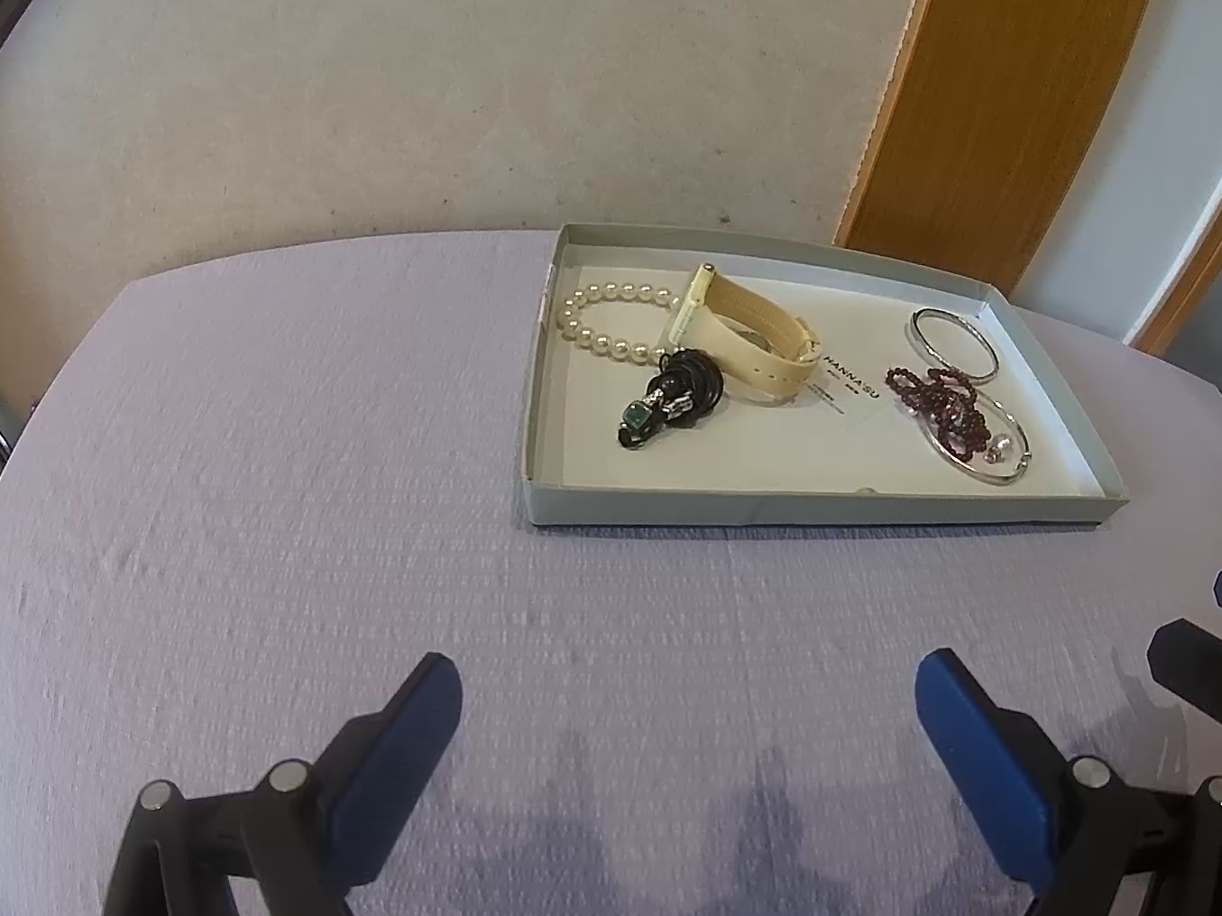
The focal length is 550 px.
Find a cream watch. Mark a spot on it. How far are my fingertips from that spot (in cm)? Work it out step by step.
Where the fingertips would meet: pixel (688, 652), depth ~ 13.1 cm
Cream watch: pixel (748, 346), depth ~ 22.8 cm
Ahead = object depth - fingertip depth = 22.8 - 13.1 = 9.7 cm
Right of the fingertips ~ 2.5 cm
Down from the fingertips ~ -10.3 cm
Straight-line distance = sqrt(ahead**2 + right**2 + down**2) = sqrt(9.7**2 + 2.5**2 + (-10.3)**2) = 14.4 cm
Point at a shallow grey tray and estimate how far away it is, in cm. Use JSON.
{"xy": [784, 508], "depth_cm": 20.0}
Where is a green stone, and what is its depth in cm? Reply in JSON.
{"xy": [636, 415], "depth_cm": 22.1}
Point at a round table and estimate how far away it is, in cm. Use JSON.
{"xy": [243, 504], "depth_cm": 17.9}
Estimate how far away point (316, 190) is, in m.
0.277
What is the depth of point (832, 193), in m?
0.329
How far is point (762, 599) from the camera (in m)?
0.197
